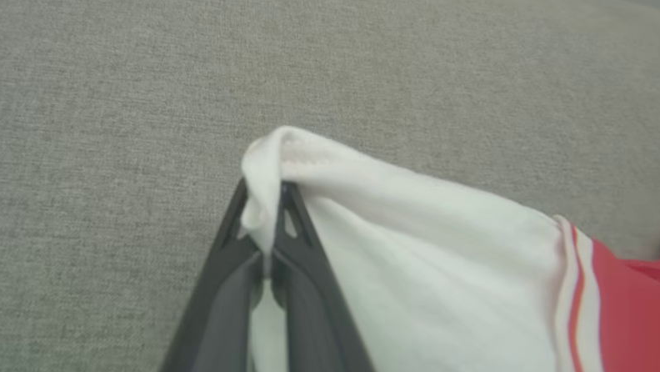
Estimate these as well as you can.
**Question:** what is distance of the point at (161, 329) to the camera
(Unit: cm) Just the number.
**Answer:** 12.3

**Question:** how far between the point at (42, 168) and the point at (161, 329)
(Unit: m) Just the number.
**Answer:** 0.075

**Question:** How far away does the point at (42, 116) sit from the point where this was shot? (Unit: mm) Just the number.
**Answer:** 144

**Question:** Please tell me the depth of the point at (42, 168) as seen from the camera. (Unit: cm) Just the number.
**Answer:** 13.4

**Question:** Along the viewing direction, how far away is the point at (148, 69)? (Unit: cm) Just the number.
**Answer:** 17.3

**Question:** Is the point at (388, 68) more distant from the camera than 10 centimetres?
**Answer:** Yep.

